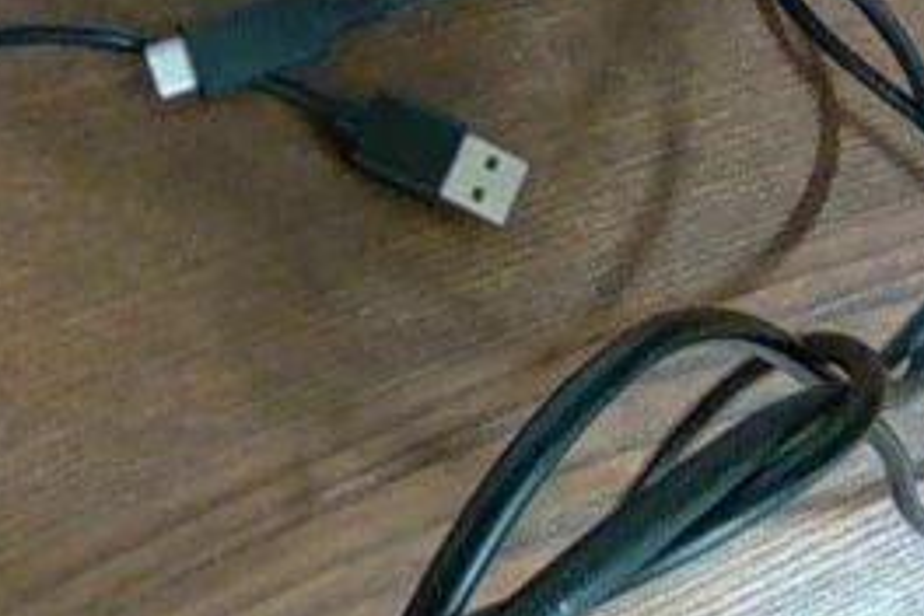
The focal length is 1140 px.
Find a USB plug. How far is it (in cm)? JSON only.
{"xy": [414, 145], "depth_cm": 19.8}
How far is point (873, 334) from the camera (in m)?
0.232
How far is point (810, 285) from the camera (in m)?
0.228
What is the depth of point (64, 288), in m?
0.181
